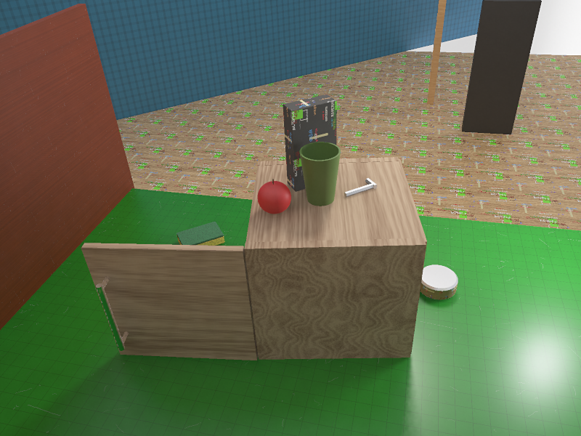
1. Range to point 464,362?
0.951 meters or so.
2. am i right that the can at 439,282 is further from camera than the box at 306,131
Yes.
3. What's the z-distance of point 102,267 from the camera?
Depth: 0.865 meters.
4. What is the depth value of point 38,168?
It's about 1.142 meters away.
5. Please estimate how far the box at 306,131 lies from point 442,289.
Just about 0.464 meters.
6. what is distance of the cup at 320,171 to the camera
Looks like 0.861 meters.
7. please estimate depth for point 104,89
1.356 meters from the camera.
